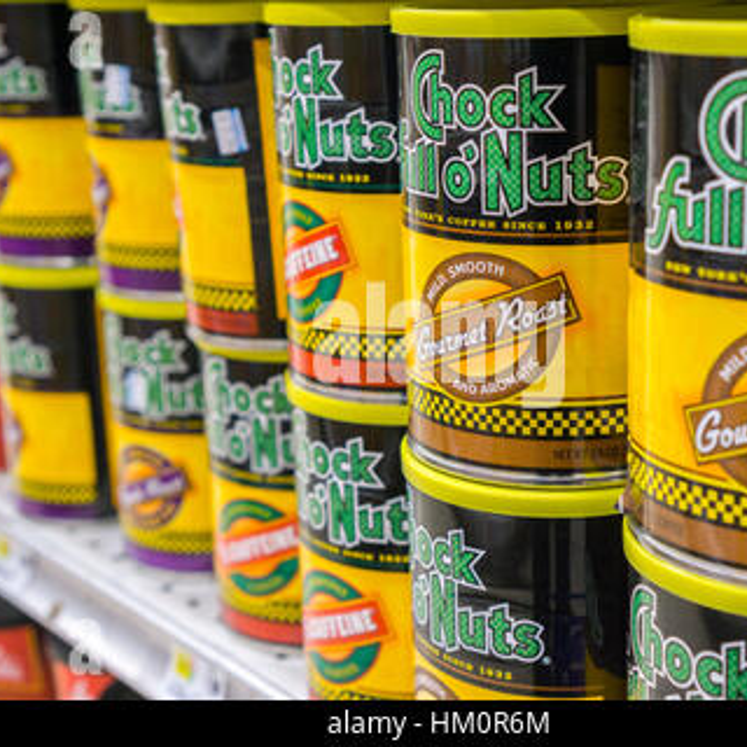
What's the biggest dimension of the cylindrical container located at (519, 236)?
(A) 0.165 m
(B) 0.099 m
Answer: A
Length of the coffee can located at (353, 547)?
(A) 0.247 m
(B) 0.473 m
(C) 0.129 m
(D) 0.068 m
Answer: C
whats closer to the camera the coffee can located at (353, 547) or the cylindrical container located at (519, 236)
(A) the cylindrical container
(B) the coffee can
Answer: A
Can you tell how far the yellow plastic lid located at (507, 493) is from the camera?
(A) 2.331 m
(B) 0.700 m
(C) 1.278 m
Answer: B
